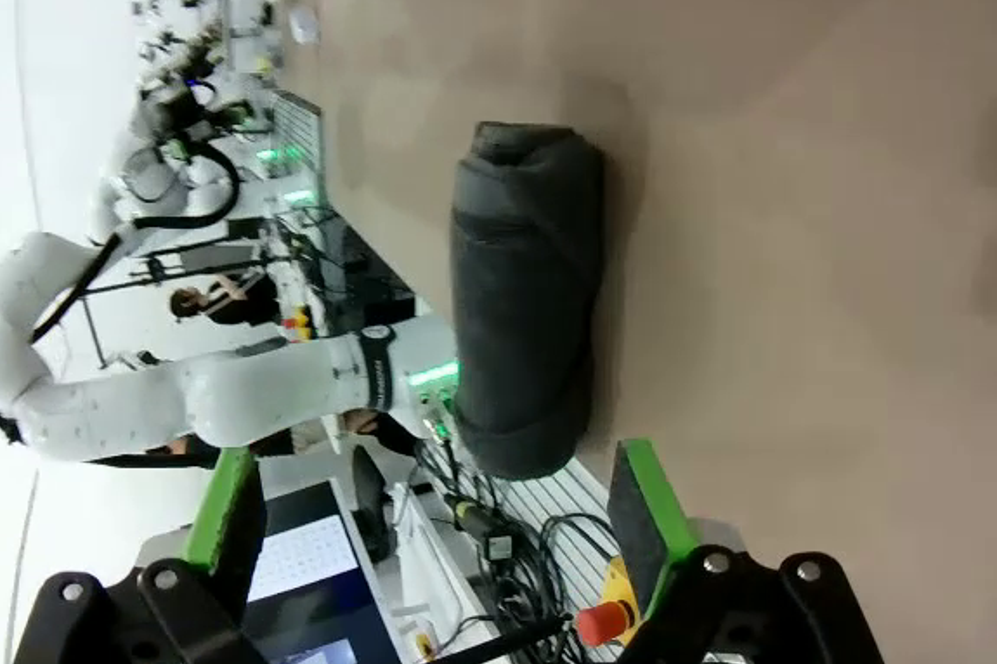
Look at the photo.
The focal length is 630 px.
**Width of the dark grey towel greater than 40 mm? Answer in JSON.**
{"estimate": true}

